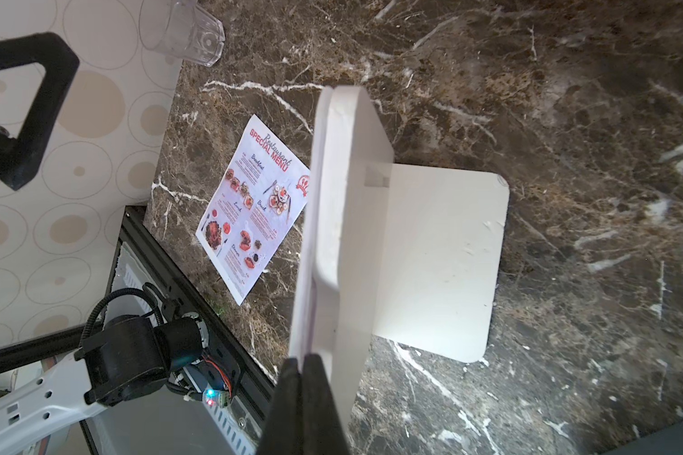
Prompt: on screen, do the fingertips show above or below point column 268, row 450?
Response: above

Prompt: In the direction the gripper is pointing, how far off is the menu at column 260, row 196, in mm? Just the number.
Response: 299

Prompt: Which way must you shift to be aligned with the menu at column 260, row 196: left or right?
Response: left

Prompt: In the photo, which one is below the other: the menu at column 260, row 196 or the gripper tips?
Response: the gripper tips

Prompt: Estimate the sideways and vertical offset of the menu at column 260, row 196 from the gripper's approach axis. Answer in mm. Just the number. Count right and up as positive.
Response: [-58, -88]

